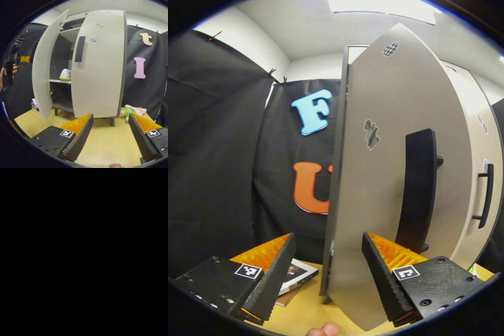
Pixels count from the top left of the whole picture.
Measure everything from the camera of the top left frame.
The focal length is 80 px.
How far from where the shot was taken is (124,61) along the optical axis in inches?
13.43

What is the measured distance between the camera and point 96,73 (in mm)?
373

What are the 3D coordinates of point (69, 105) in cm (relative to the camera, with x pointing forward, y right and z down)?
(62.3, -13.2, 19.8)

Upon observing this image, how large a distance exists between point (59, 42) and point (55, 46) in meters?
0.062

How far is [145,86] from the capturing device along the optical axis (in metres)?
0.671

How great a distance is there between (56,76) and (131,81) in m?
0.756

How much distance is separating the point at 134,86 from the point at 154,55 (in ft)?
1.700

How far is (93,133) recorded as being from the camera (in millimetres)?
427

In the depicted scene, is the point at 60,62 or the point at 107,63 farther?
the point at 60,62

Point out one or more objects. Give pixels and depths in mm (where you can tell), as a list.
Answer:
- shoe cabinet [69, 32]
- soft toy [133, 111]
- bench [108, 144]: 297 mm

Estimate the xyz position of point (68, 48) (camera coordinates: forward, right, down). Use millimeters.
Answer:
(671, -174, -384)

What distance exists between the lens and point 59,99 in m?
0.686

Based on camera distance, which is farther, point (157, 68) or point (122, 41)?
point (157, 68)

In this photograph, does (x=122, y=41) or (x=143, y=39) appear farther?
(x=143, y=39)

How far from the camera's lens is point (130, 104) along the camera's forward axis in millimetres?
775

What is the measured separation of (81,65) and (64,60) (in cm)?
37.7

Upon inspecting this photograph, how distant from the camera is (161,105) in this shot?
58.2 cm

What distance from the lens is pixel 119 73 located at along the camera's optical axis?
35.8 cm
